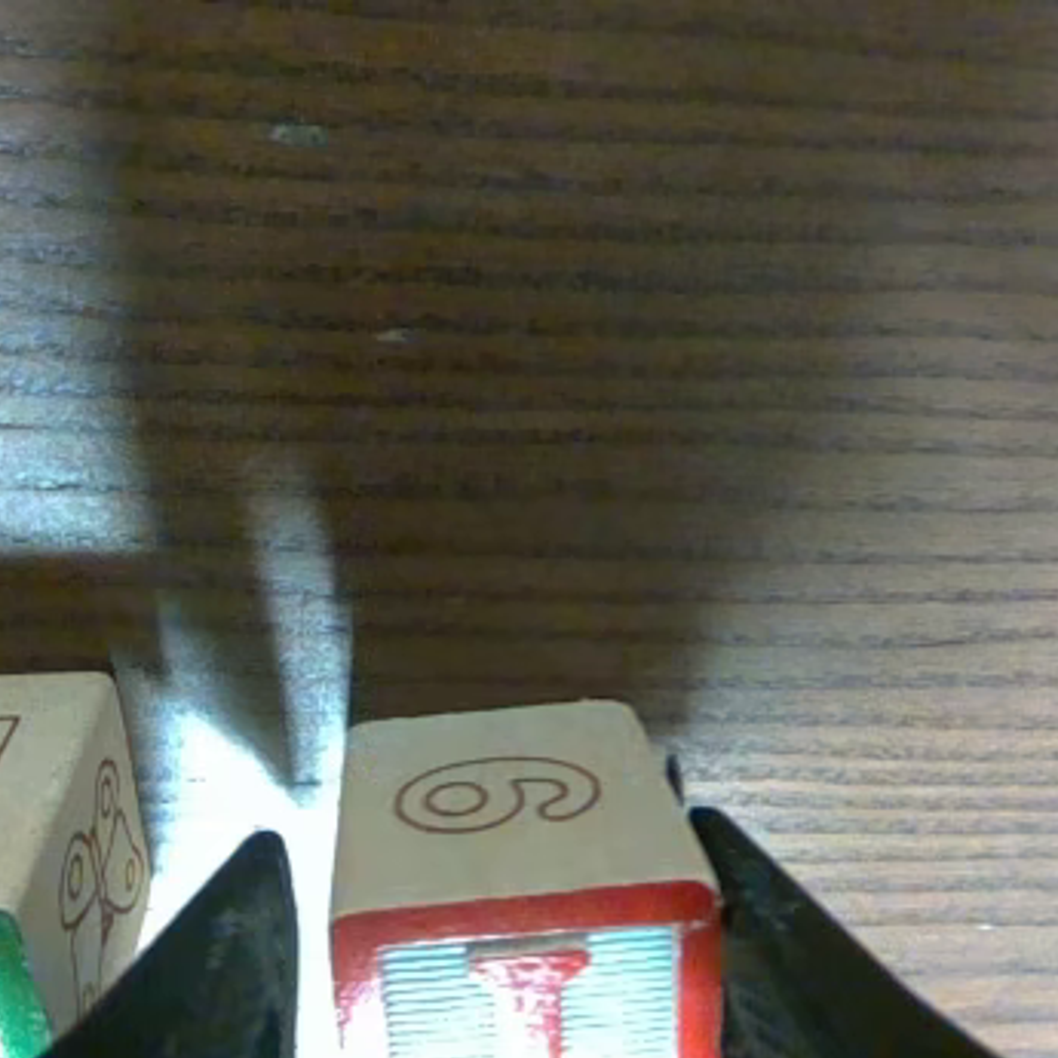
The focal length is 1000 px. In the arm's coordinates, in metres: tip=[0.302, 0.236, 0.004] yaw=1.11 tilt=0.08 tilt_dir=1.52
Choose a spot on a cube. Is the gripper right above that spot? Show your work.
Cube: at (525, 900)
Spot straight below the gripper: (463, 913)
Gap right in the image ≈ 0.004 m
Gap up in the image ≈ 0.015 m
Image right, in the arm's axes = (cos(yaw), sin(yaw)) = (cos(1.11), sin(1.11)) = (0.445, 0.896)
Image up, in the arm's axes = (-sin(yaw), cos(yaw)) = (-0.896, 0.445)
Move = gap right × image right + gap up × image up = 0.004 × (0.445, 0.896) + 0.015 × (-0.896, 0.445) = (-0.012, 0.010) m
Goal = tip + move = (0.302, 0.236) + (-0.012, 0.010) = (0.290, 0.246) m
Distance to move = √((-0.012)² + 0.010²) = 0.016 m
Lined up (within 0.02 m)? 0.016 < 0.02, so yes
